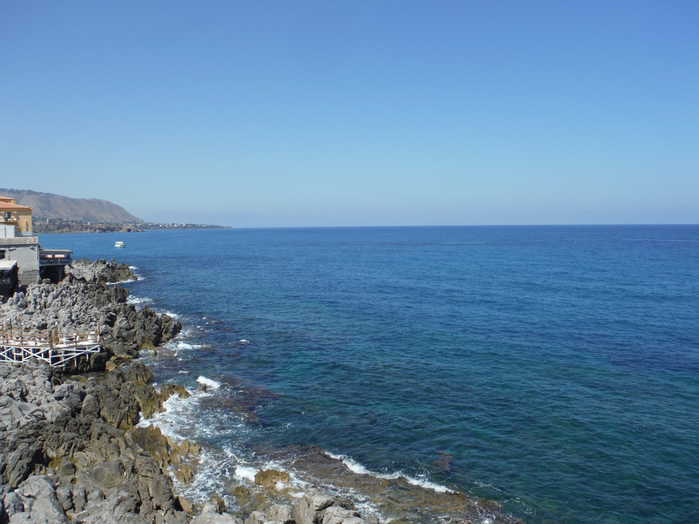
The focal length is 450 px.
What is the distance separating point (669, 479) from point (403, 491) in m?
14.4

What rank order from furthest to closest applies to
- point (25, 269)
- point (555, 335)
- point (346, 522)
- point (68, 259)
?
point (68, 259) → point (25, 269) → point (555, 335) → point (346, 522)

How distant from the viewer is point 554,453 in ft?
87.1

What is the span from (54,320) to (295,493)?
32.4m

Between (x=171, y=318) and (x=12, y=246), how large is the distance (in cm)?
2314

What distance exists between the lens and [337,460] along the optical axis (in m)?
26.1

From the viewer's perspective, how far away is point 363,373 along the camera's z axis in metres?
39.2

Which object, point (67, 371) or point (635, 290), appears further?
point (635, 290)

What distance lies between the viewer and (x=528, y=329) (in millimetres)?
51447

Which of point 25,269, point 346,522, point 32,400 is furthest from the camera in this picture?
point 25,269

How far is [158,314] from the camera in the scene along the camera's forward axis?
59.8 m

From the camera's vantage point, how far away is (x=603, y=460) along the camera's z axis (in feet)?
85.1

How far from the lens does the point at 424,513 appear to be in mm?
21588

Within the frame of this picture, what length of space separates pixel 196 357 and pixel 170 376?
5210 mm

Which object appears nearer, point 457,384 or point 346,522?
point 346,522

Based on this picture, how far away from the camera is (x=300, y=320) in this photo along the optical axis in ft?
189

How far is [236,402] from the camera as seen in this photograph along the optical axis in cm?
3371

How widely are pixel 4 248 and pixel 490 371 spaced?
58.2 m

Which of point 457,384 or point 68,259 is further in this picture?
point 68,259

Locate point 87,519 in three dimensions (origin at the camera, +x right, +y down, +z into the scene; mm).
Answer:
(-10932, 10742, 18797)

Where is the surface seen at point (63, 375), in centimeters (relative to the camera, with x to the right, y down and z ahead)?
(-2363, 940, 3732)

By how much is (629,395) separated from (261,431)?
27.0 m

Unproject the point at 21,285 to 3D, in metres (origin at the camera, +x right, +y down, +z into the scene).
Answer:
(-41.15, 2.93, 56.62)
